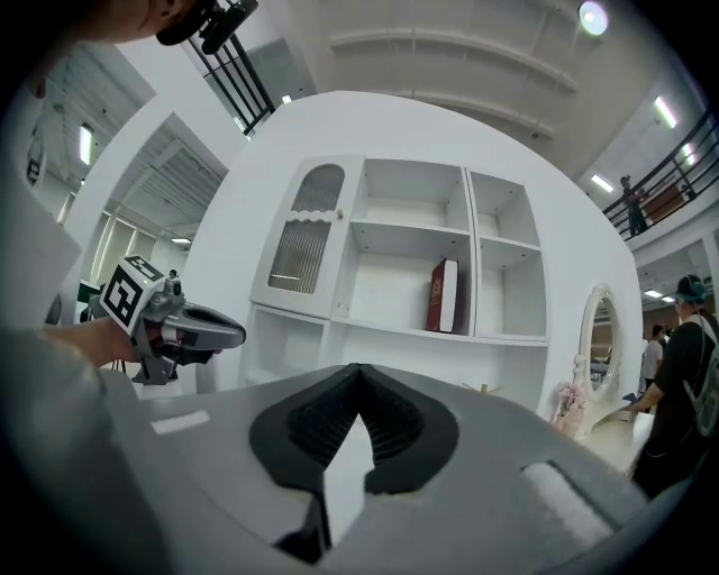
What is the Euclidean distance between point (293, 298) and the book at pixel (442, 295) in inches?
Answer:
17.0 inches
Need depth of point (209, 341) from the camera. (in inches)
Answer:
5.7 inches
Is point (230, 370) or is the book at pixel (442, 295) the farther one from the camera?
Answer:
point (230, 370)
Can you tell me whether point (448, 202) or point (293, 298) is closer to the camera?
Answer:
point (293, 298)
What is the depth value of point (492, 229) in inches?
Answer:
26.9 inches
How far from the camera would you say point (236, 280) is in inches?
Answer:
30.7 inches
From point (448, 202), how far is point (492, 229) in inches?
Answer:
10.3 inches
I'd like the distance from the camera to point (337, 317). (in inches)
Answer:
18.3 inches
